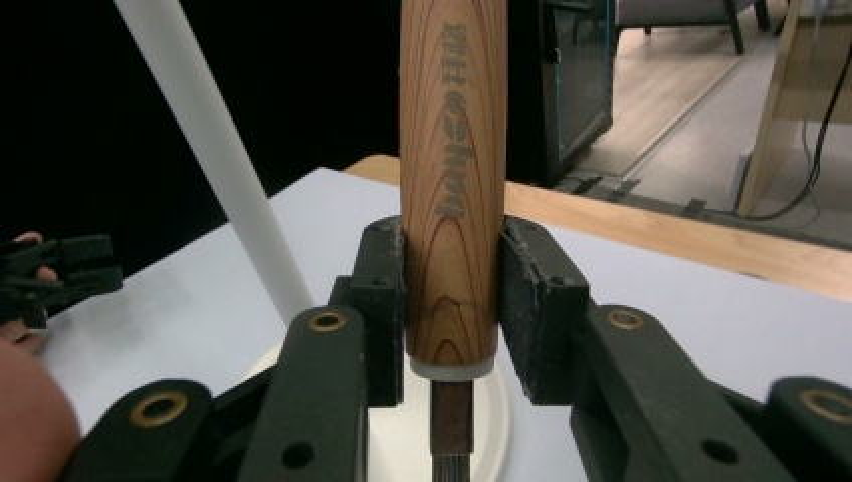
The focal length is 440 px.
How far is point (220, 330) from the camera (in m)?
0.41
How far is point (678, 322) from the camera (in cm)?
30.5
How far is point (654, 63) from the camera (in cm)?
285.8
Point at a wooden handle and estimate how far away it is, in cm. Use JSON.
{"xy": [453, 45], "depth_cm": 8.8}
